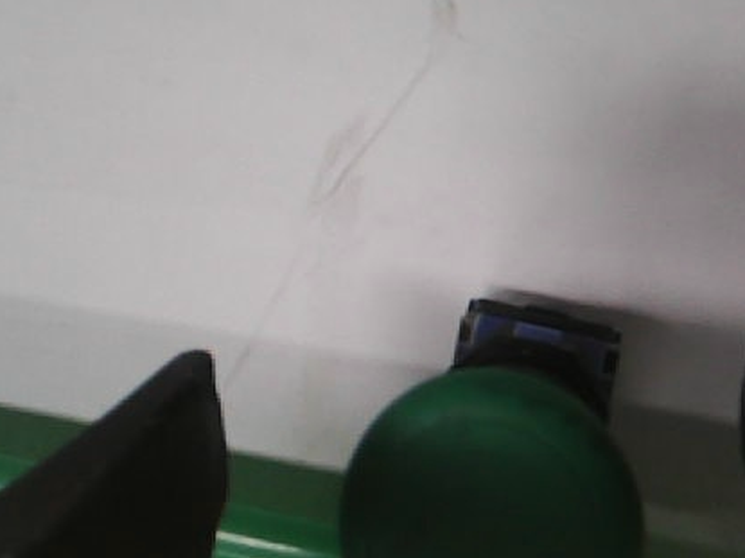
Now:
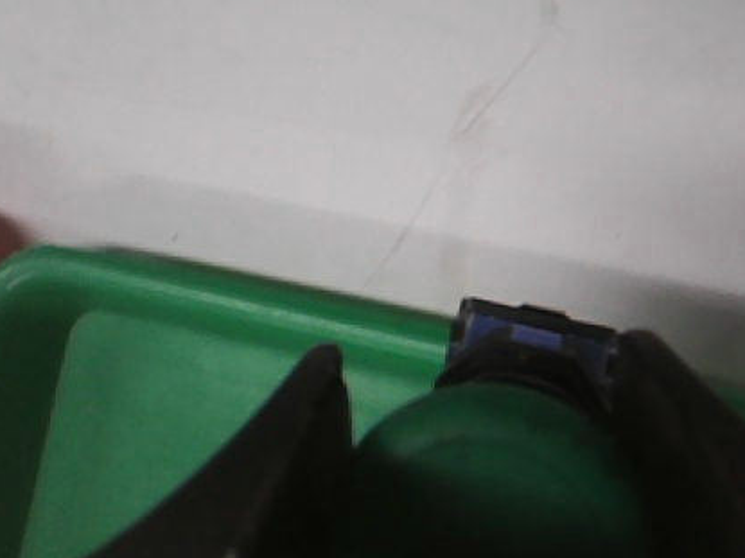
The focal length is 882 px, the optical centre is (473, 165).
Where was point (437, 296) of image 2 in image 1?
[298, 439]
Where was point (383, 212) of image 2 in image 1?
[218, 315]
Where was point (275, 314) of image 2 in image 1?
hidden
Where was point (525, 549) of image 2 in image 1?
moved
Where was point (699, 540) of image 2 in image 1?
on the gripper
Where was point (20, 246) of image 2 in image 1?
out of view
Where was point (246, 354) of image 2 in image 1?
hidden
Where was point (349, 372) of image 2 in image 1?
on the gripper
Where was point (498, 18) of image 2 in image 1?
[370, 26]
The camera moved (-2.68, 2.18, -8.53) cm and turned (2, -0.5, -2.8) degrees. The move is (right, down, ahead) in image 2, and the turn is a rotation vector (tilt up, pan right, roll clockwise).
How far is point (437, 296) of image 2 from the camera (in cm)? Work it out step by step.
Same point in image 1: (298, 439)
Lens distortion: small
Corrected for the turn = (298, 439) rotated by (-2, 0.5, 2.8) degrees = (290, 464)
Parallax in y = 464 - 296 = 168 px
Pixels from centre = 464 - 165 = 299 px
Depth = (focal length * move down - pixels from centre * move ahead) / parallax = (882 * 2.18 - 299 * (-8.53)) / 168 = (1922.76 - (-2550.47)) / 168 = 4473.23 / 168 = 26.6 cm
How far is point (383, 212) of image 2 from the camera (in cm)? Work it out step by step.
Same point in image 1: (218, 315)
Lens distortion: small
Corrected for the turn = (218, 315) rotated by (-2, 0.5, 2.8) degrees = (217, 334)
Parallax in x = 217 - 383 = -166 px
Pixels from centre = 217 - 473 = -256 px
Depth = (focal length * move right - pixels from centre * move ahead) / parallax = (882 * (-2.68) - (-256) * (-8.53)) / (-166) = (-2363.76 - 2183.68) / (-166) = -4547.44 / (-166) = 27.4 cm
